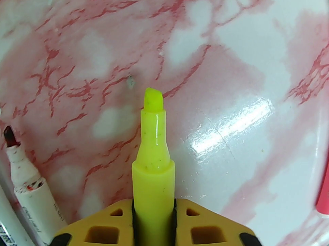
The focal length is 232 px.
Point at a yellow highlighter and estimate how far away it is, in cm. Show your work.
Position in the image: (153, 165)
Opposite edges: (132, 178), (175, 178)
Apparent size = 175 - 132 = 43 px
Physical size ≈ 1.5 cm
Depth = focal length × physical size / apparent size = 232 × 1.5 / 43 = 8.1 cm
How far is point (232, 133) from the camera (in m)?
0.092
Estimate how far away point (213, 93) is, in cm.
8.8
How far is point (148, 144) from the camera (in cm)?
7.5
